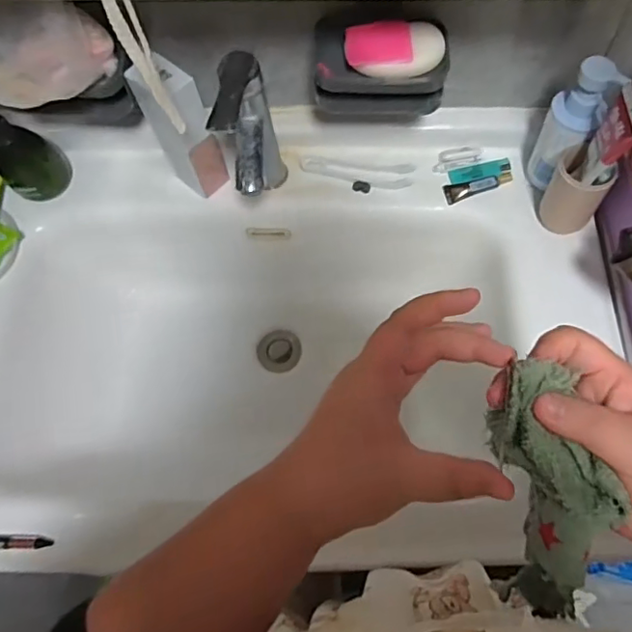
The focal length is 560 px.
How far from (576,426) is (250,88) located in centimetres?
43.9

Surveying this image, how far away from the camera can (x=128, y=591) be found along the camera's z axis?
29.0 centimetres

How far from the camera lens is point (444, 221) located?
665 mm

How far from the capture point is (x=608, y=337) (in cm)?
59.1

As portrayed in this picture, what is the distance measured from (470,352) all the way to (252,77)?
37.8 cm

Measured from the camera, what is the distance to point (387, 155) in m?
0.69

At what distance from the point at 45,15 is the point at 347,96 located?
27.2cm

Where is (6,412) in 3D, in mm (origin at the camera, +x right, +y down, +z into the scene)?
(-335, 100, 670)

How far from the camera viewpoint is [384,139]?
0.69m

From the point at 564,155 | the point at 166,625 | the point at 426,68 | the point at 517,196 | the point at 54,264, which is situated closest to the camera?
the point at 166,625

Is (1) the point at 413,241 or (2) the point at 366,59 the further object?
(1) the point at 413,241

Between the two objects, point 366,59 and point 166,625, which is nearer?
point 166,625

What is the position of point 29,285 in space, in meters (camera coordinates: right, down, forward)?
(-0.334, -0.042, 0.703)

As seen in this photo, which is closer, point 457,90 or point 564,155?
point 564,155

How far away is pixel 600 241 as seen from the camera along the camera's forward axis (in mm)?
619

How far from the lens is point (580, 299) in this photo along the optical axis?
609 mm

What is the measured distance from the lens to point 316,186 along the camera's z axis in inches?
26.73

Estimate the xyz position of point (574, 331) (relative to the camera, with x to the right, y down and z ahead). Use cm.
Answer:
(13.7, 0.7, 28.5)

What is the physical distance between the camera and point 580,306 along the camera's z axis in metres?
0.61

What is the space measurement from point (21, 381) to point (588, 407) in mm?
628

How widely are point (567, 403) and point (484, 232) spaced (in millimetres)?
434

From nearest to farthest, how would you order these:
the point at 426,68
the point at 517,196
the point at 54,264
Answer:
1. the point at 426,68
2. the point at 517,196
3. the point at 54,264

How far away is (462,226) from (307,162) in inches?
8.22
